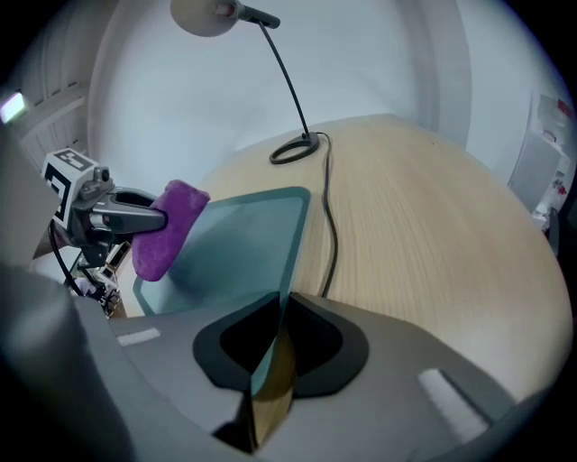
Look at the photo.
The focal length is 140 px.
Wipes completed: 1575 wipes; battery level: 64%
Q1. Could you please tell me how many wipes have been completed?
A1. 1575 wipes.

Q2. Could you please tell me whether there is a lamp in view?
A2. Yes, there is.

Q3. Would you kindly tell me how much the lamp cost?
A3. Sorry, the photo can't show its price.

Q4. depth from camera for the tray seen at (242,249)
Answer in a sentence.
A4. I'd say 0.156 m.

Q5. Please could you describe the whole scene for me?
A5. A wide-angle view looks across a light wooden table with a teal tray and a lamp with a dark cord on it. On the left, a robotic gripper holds a soft purple item, and the camera's own gripper fingers appear at the bottom. A pale wall is in the background.

